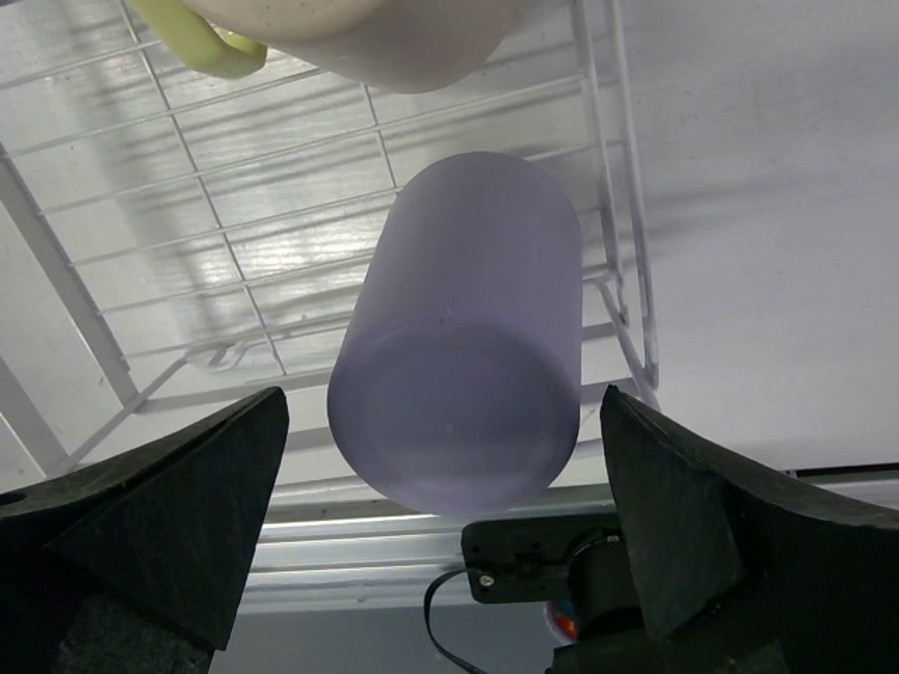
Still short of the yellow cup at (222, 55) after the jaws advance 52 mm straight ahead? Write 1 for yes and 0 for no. 1
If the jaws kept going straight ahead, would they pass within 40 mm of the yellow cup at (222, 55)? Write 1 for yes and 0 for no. 0
